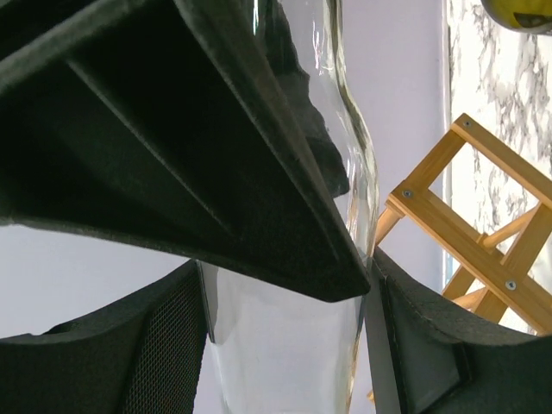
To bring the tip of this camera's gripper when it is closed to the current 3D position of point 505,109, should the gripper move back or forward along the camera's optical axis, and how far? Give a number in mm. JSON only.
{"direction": "forward", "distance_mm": 355}

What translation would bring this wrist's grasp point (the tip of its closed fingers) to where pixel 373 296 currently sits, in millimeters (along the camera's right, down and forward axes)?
(27, 9, -26)

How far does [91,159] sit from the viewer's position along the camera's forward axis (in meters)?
0.082

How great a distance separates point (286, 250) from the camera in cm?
9.0

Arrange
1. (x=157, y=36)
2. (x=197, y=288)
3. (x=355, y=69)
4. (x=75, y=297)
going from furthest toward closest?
(x=355, y=69) > (x=75, y=297) > (x=197, y=288) > (x=157, y=36)

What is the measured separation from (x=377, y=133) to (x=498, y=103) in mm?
216

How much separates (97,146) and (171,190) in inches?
0.66

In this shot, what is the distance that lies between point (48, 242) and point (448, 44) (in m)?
0.791

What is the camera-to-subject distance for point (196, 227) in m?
0.087

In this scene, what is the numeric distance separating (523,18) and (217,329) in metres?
0.259

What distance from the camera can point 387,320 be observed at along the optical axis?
0.105 meters

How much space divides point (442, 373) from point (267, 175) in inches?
2.00

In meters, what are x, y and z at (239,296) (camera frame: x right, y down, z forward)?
(-0.011, 0.027, 0.113)

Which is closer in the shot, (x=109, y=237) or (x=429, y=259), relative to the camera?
(x=109, y=237)

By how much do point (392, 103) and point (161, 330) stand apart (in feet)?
2.272

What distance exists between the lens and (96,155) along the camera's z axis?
0.081 metres

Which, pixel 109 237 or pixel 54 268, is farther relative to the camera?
pixel 54 268

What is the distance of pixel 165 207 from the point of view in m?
0.086

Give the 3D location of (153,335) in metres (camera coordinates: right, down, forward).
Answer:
(-0.027, 0.029, 0.085)

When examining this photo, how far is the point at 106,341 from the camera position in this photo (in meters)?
0.068

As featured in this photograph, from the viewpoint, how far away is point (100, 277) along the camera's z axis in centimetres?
64.7

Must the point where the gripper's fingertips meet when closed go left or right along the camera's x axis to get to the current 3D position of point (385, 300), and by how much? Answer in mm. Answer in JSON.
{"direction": "right", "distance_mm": 27}

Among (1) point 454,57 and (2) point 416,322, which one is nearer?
(2) point 416,322

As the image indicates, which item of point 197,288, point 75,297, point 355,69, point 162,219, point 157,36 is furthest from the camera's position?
point 355,69

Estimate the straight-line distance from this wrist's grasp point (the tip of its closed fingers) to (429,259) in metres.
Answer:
0.607

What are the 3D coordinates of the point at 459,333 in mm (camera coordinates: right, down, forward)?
(35, 24, 67)

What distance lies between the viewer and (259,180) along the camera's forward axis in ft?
0.261
